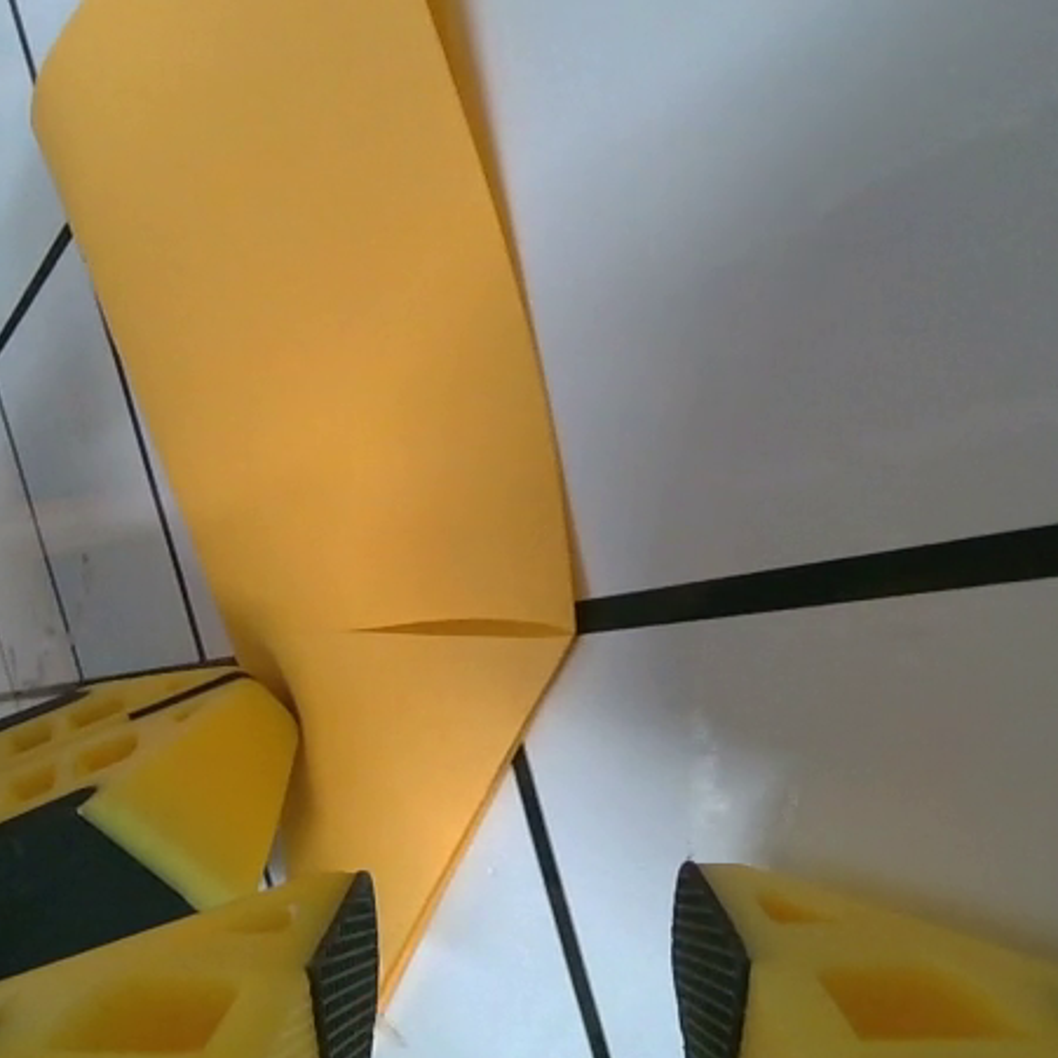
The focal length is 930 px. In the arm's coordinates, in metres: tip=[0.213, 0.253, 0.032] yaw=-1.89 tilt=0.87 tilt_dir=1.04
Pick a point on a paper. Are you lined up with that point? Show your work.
Paper: pixel (263, 163)
Spot straight below the gripper: (668, 832)
Offset right in the picture ≈ -0.070 m
Offset up in the picture ≈ 0.078 m
Picture right, in the arm's axes = (cos(yaw), sin(yaw)) = (cos(-1.89), sin(-1.89)) = (-0.314, -0.949)
Picture up, in the arm's axes = (-sin(yaw), cos(yaw)) = (0.949, -0.314)
Move = offset right × picture right + offset up × picture up = -0.070 × (-0.314, -0.949) + 0.078 × (0.949, -0.314) = (0.096, 0.042) m
Goal = tip + move = (0.213, 0.253) + (0.096, 0.042) = (0.309, 0.295) m
Length of the move = √(0.096² + 0.042²) = 0.105 m
Lined up (within 0.02 m)? 0.105 ≥ 0.02, so no
